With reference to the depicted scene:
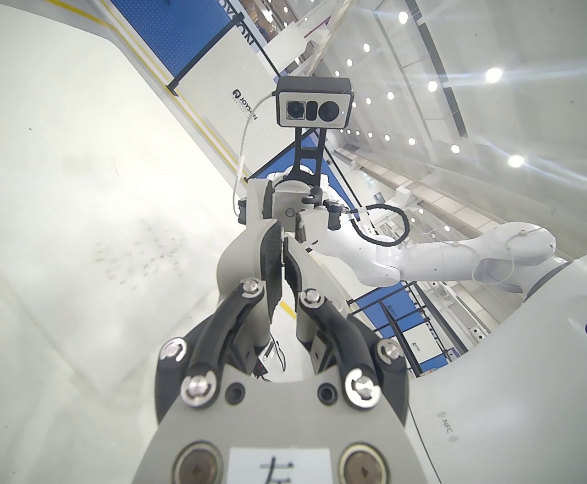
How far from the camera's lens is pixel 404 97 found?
5.820 metres

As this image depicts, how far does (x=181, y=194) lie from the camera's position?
1.307 ft

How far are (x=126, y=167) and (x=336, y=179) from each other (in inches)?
110.67

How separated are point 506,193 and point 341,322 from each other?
7173 millimetres

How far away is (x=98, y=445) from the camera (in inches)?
5.57

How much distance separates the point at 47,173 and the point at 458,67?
668.1 cm

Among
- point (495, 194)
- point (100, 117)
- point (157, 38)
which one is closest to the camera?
point (100, 117)

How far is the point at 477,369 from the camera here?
1.029 feet

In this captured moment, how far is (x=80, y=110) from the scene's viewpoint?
28.2 centimetres

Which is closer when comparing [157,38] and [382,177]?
[157,38]

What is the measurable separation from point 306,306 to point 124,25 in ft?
11.404

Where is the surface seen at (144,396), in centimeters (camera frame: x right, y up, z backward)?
(-12.7, -13.9, -18.7)

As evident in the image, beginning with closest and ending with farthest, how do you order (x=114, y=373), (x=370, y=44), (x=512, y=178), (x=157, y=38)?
(x=114, y=373) → (x=157, y=38) → (x=512, y=178) → (x=370, y=44)

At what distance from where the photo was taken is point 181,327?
0.851 ft

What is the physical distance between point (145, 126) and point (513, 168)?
22.332 ft

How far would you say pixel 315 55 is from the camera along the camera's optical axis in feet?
22.422

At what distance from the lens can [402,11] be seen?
14.468 feet

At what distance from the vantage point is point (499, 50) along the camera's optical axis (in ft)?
11.180

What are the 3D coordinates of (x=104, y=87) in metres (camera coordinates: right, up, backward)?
(-0.315, 0.269, -0.354)

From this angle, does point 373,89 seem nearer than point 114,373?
No

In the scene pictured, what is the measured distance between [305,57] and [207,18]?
6563 millimetres

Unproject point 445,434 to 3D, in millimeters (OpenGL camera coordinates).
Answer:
(220, -266, -277)

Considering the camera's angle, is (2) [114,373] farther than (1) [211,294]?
No
